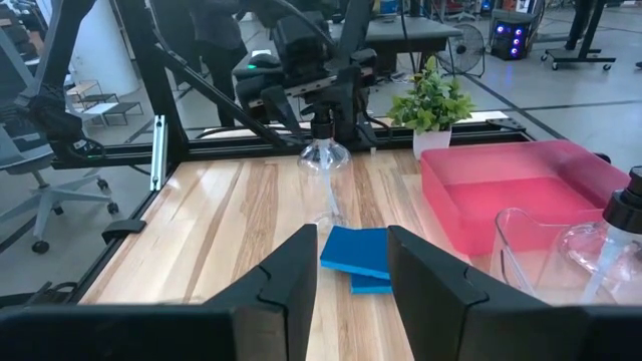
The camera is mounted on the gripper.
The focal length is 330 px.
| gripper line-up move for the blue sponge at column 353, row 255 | Right: 1.2 in; down: 6.9 in |
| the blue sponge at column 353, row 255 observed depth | 16.2 in |
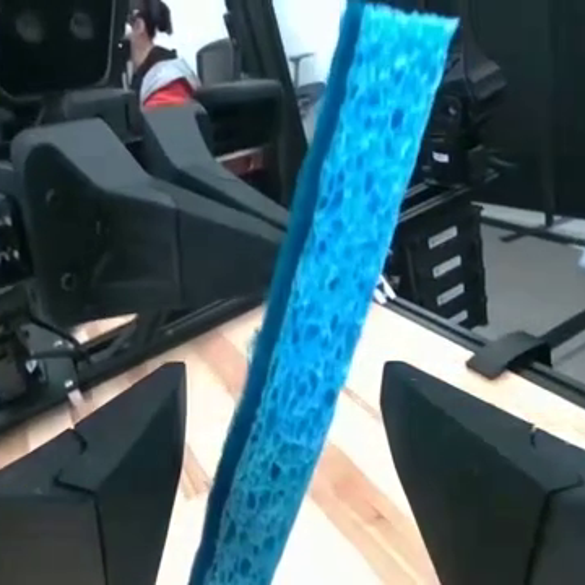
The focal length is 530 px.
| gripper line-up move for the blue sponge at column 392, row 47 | Right: 0.5 in; up: 2.5 in |
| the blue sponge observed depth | 3.0 in |
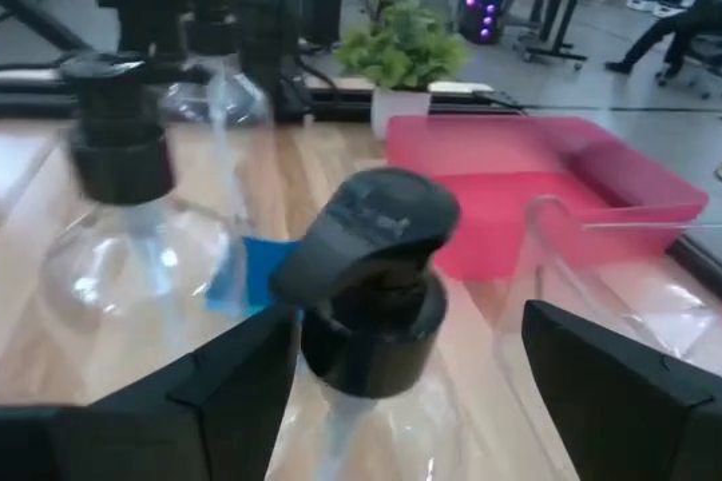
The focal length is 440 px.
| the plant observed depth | 18.8 in |
